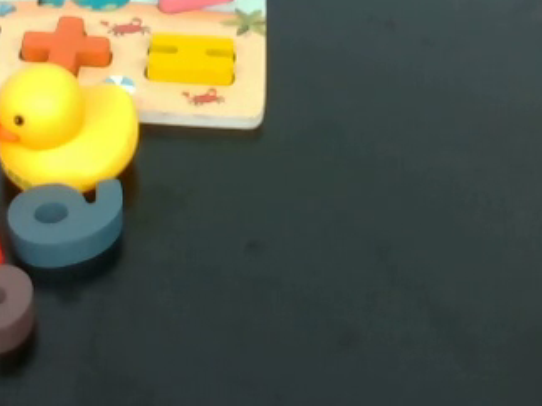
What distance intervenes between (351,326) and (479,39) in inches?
5.89

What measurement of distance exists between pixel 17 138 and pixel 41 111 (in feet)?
0.039

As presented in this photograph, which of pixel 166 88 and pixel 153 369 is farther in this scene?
pixel 166 88

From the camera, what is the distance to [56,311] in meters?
0.267

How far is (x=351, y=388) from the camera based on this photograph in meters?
0.262

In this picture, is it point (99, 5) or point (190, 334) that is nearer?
point (190, 334)

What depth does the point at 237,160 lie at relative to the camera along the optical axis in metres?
0.315

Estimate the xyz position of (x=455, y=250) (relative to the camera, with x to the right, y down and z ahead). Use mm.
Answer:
(54, 14, 300)

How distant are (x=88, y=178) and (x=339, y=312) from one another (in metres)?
0.080

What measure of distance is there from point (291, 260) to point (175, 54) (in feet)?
0.295

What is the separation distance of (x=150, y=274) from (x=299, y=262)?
0.042m

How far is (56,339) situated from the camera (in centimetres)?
26.1

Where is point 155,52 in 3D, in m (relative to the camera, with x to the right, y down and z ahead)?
(-0.039, -0.050, 0.335)

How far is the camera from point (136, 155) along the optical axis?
0.310 m

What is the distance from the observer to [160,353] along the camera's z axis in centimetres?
26.2

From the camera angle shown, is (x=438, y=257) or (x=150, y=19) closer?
(x=438, y=257)

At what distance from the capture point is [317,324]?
0.275 meters

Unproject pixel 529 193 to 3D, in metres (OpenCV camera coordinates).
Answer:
(0.081, -0.003, 0.320)

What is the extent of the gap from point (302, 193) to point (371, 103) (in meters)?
0.053

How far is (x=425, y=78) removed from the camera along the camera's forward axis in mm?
357

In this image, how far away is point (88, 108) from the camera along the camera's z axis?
0.291 meters
